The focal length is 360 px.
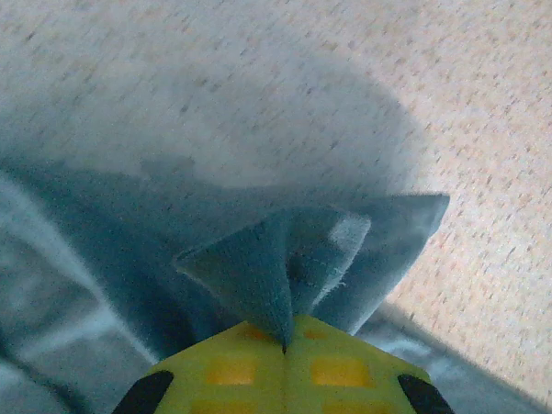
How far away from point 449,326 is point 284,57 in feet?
0.75

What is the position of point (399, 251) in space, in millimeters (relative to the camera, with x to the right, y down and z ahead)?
(84, 30, 240)

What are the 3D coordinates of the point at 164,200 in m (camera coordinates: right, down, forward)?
(-0.063, -0.004, 0.204)

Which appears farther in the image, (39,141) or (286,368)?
(39,141)

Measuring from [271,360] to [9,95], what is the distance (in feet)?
0.63

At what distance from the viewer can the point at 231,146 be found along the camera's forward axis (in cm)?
21.2

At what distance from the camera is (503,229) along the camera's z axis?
27.7 centimetres

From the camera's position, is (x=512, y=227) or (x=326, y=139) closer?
(x=326, y=139)

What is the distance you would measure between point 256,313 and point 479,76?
0.26 meters

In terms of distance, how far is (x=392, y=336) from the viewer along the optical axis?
0.25 m

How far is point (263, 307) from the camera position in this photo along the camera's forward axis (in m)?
0.09

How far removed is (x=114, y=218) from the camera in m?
0.20

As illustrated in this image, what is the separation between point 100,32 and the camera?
187 mm

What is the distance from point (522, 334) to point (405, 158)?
0.612ft

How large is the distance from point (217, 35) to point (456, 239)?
0.22 meters

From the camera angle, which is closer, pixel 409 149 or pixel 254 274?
pixel 254 274

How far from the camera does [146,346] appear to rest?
196 millimetres

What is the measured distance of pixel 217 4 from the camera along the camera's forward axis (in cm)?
20.2

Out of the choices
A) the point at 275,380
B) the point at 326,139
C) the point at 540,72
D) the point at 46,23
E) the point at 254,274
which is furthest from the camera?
the point at 540,72

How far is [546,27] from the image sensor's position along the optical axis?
0.894 ft

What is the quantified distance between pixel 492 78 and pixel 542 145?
0.07 m

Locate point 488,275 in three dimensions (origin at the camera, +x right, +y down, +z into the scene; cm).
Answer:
(16.6, 5.4, 27.6)

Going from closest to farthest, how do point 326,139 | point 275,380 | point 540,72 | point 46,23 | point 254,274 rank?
point 275,380
point 254,274
point 46,23
point 326,139
point 540,72
